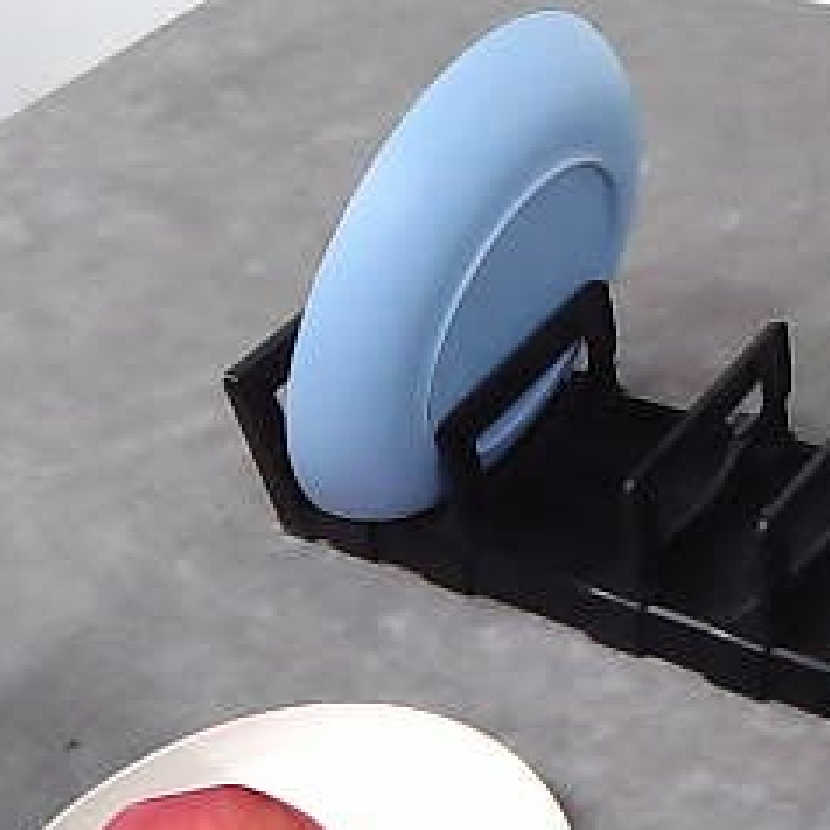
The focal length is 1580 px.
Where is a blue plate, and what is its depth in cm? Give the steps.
Location: (488, 204)
Opposite edges: (295, 474), (614, 56)
Apparent size = sqrt((614 - 295)**2 + (474 - 56)**2) = 526 px
Actual size ~ 18.3 cm
Depth = focal length * actual size / apparent size = 1580 * 18.3 / 526 = 55.0 cm
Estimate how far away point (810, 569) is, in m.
0.573
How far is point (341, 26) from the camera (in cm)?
101.8
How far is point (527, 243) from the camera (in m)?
0.555
